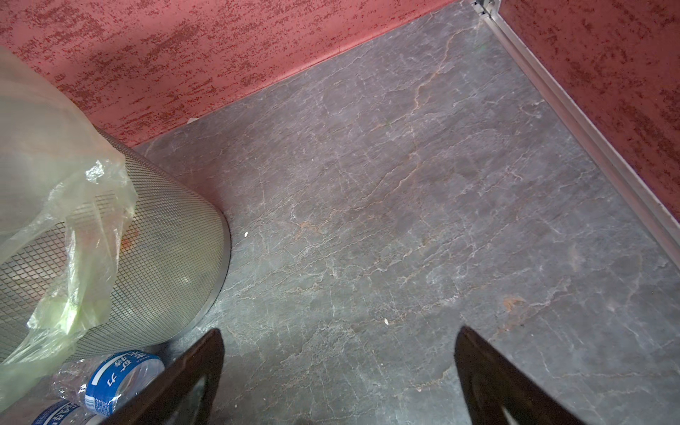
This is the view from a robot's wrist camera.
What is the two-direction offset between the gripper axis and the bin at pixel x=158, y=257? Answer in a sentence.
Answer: To center the bin at pixel x=158, y=257 on the tool axis, the gripper moves 19.0cm left and 7.6cm down.
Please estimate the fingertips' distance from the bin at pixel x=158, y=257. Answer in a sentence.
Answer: The distance from the fingertips to the bin at pixel x=158, y=257 is 25.4cm.
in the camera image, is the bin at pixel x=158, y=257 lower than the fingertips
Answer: No.
